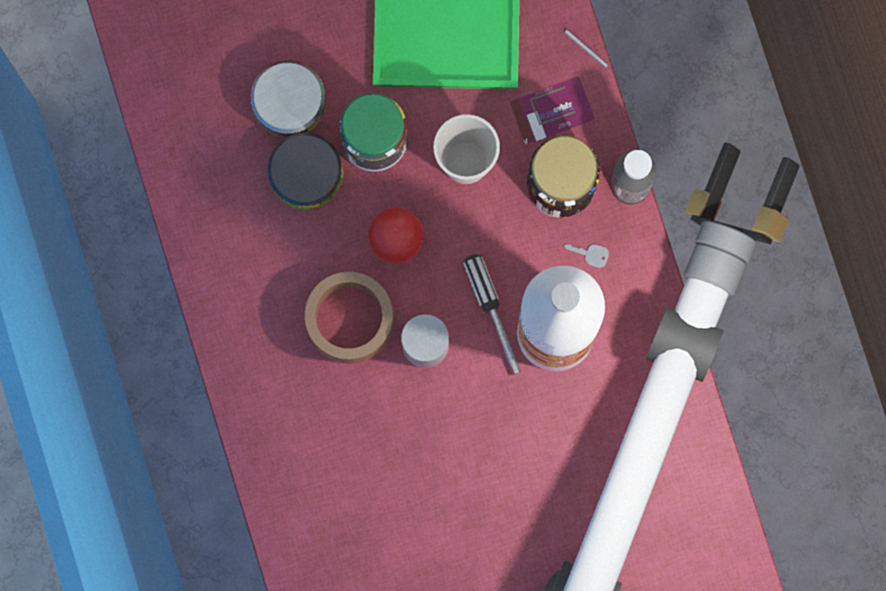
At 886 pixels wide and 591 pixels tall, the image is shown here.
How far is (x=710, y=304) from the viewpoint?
344.9 cm

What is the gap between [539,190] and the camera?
350.7 cm

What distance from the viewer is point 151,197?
360.2 cm

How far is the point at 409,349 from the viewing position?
350.9 cm

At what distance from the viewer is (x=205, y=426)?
4.441 metres

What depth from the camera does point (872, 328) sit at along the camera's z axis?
14.184 feet

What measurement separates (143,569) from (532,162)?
29.40 inches

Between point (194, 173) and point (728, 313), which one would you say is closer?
point (194, 173)

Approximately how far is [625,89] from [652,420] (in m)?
1.192

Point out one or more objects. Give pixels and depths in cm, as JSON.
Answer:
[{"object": "cylinder", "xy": [425, 341], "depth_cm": 351.0}, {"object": "bottle", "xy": [559, 318], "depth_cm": 330.1}]

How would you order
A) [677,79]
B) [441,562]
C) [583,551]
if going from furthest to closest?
[677,79] → [441,562] → [583,551]

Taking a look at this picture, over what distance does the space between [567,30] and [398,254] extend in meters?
0.334

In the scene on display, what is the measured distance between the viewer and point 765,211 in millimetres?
3441

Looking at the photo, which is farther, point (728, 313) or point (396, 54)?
point (728, 313)

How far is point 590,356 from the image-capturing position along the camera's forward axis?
3.576 meters

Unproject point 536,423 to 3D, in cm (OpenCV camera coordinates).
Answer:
(10.7, 14.6, 356.6)

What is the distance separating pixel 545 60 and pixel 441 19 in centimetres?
13.0

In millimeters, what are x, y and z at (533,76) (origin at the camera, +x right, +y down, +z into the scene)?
(105, -253, 3620)
